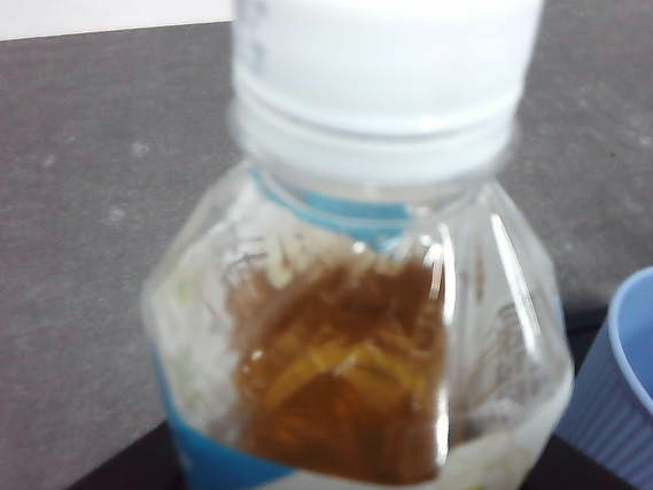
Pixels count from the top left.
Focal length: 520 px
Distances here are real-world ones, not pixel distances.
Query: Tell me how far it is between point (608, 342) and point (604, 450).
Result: The Euclidean distance from point (608, 342) to point (604, 450) measures 44 millimeters.
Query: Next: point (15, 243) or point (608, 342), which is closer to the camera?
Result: Between point (15, 243) and point (608, 342), the one that comes first in depth is point (608, 342).
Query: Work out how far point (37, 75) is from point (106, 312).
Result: The Euclidean distance from point (37, 75) to point (106, 312) measures 285 millimeters.
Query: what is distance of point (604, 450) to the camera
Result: Seen from the camera, point (604, 450) lies at a depth of 184 millimeters.
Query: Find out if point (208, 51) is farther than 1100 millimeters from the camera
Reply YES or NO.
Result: NO
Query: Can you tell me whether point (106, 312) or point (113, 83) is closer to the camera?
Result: Between point (113, 83) and point (106, 312), the nearer to the camera turns out to be point (106, 312).
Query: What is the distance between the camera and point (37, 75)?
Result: Point (37, 75) sits 475 millimeters from the camera.
